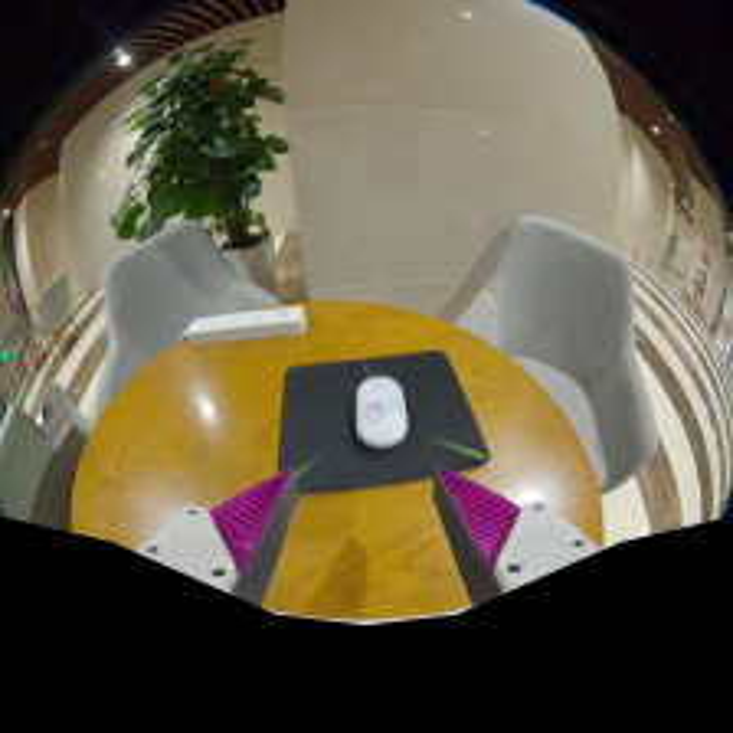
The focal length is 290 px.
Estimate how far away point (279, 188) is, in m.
2.951
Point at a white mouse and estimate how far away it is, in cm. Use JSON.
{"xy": [381, 400], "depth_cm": 34.5}
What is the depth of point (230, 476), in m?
0.301
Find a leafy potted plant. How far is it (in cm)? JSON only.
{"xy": [201, 152], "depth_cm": 85.2}
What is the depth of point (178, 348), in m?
0.480
